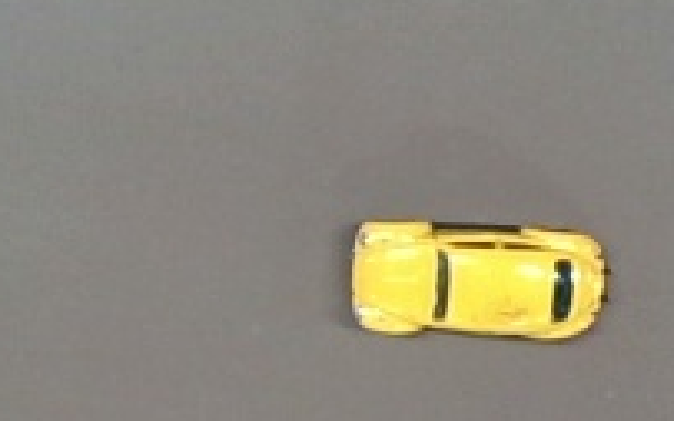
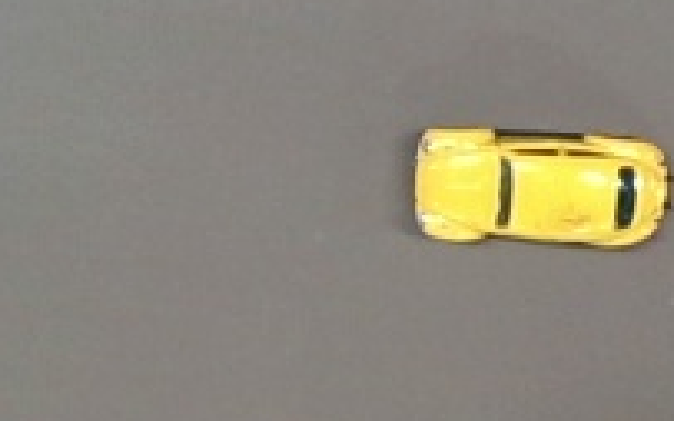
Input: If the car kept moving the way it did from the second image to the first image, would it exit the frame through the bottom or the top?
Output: the bottom
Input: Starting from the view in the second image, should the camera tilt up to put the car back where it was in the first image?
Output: yes
